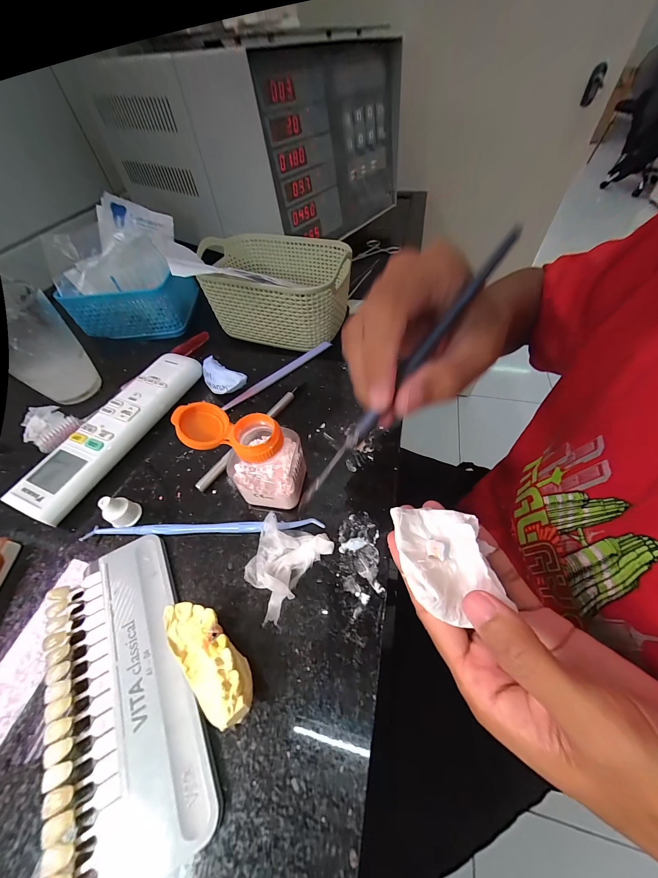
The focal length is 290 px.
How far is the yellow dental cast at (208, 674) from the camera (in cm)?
14.9
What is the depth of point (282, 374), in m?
0.290
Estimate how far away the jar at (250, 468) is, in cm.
19.0
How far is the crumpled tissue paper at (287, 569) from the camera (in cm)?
18.3
